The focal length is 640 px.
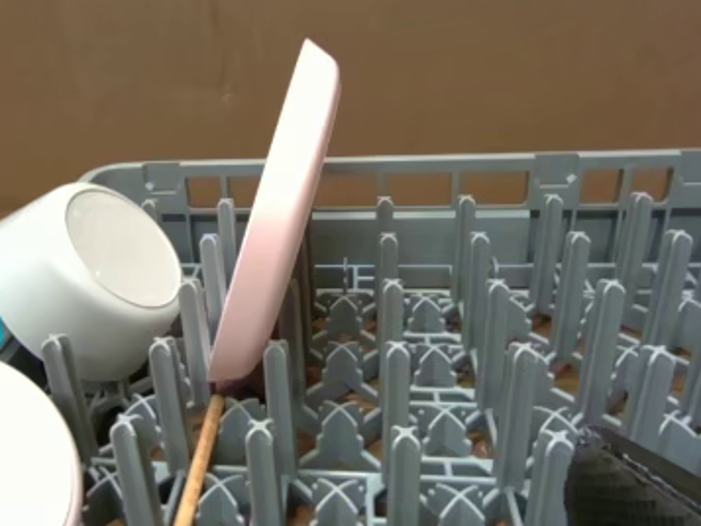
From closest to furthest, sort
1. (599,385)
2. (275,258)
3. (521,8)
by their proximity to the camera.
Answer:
(275,258)
(599,385)
(521,8)

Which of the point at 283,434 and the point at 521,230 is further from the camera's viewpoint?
the point at 521,230

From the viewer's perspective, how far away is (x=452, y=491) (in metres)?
0.30

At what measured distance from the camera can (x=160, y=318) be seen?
0.34 metres

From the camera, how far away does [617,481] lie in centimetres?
8.9

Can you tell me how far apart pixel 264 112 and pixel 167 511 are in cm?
39.3

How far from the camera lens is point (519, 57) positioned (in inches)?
21.88

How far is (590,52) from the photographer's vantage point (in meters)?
0.55

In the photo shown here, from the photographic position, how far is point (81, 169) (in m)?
0.63

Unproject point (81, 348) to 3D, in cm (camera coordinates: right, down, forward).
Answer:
(-13.8, 4.4, 31.5)

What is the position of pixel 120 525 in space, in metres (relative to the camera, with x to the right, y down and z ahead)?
(-0.108, 0.124, 0.294)

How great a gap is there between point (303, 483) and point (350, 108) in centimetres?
37.0

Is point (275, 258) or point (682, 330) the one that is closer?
point (275, 258)

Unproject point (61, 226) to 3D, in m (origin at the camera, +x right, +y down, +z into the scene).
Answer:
(-0.151, -0.019, 0.315)

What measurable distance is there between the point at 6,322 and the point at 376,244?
266mm

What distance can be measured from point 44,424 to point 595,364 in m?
0.26

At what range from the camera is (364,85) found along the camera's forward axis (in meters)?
0.57

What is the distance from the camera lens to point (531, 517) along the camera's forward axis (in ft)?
0.83

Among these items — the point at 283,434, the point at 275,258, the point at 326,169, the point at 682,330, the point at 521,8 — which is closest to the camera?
the point at 275,258

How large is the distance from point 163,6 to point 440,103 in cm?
26.6

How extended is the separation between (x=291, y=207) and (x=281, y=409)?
98mm

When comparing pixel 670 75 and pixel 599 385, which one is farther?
pixel 670 75

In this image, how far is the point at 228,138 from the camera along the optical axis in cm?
60.7
